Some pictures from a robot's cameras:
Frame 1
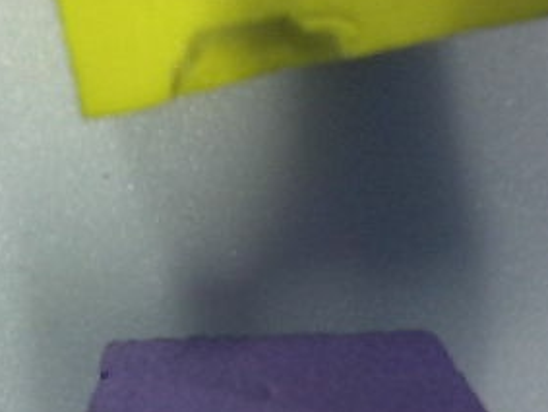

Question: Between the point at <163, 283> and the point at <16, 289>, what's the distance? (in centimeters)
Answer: 3.2 centimeters

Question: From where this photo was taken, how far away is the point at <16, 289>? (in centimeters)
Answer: 19.2 centimeters

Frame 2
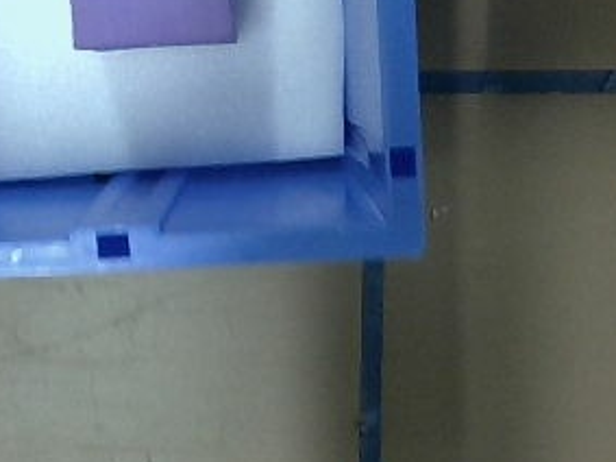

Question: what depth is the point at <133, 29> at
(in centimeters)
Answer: 32.1 centimeters

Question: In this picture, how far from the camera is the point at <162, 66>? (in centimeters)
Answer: 35.2 centimeters

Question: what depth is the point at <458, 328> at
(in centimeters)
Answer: 40.4 centimeters

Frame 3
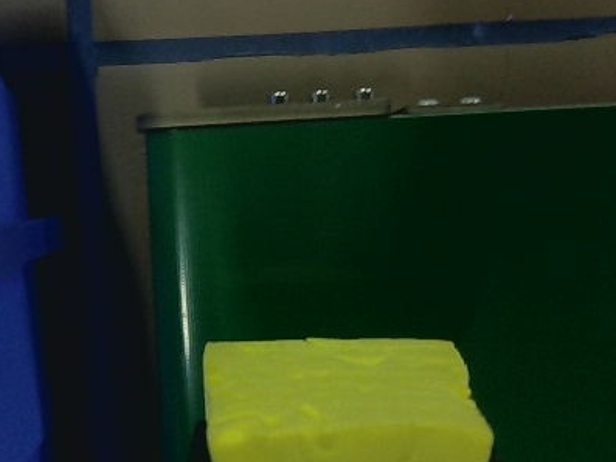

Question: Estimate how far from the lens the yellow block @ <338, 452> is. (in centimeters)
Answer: 13.2 centimeters

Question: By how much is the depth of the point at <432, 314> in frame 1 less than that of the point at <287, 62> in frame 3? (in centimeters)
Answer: 6.9 centimeters

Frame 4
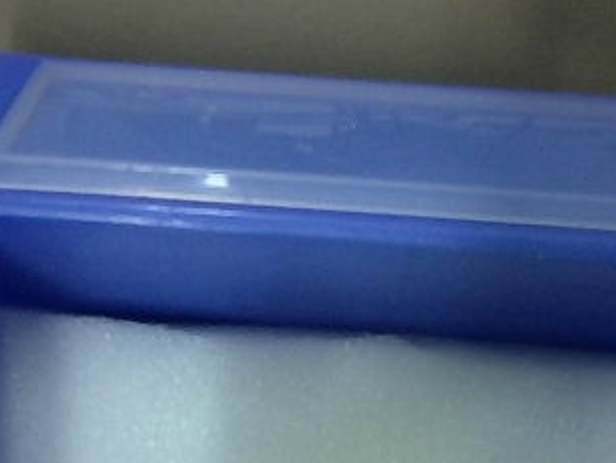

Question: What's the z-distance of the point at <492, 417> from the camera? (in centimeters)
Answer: 20.4 centimeters

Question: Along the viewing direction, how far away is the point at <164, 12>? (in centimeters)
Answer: 23.6 centimeters

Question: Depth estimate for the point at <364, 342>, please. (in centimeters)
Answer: 20.6 centimeters

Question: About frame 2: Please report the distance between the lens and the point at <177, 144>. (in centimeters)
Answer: 35.5 centimeters

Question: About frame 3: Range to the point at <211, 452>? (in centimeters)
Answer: 13.3 centimeters

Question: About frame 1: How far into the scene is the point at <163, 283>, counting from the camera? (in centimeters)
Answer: 19.5 centimeters

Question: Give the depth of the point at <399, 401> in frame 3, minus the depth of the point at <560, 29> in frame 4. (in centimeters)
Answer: -9.0 centimeters

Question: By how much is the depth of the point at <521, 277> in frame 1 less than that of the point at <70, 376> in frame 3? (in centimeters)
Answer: 6.8 centimeters

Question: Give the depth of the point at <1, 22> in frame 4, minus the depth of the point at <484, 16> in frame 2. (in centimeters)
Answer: -14.4 centimeters

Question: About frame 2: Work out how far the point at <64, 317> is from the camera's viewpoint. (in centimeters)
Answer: 39.8 centimeters

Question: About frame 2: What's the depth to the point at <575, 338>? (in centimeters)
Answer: 40.7 centimeters

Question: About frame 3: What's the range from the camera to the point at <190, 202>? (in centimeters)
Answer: 21.3 centimeters

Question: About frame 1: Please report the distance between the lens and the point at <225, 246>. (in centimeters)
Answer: 19.4 centimeters

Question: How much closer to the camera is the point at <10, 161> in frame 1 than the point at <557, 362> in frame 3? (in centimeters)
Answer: 3.8 centimeters

